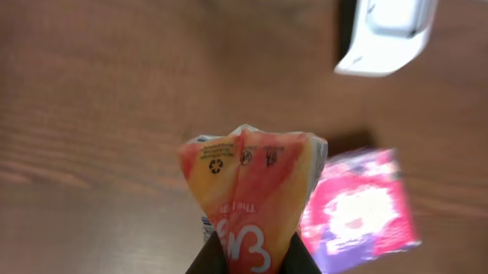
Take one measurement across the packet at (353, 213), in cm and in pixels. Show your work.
Real span ≈ 12.3 cm
Opposite edges: (334, 157), (369, 260)
Span in the image = √((369 - 334)² + (260 - 157)²) = 109 px
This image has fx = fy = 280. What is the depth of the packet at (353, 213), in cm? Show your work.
Depth = focal length × real span / span in the image = 280 × 12.3 / 109 = 31.6 cm
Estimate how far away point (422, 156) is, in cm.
38.7
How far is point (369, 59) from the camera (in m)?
0.331
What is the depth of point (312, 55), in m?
0.364
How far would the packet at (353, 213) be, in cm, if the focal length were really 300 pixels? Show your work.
Depth = focal length × real span / span in the image = 300 × 12.3 / 109 = 33.9 cm
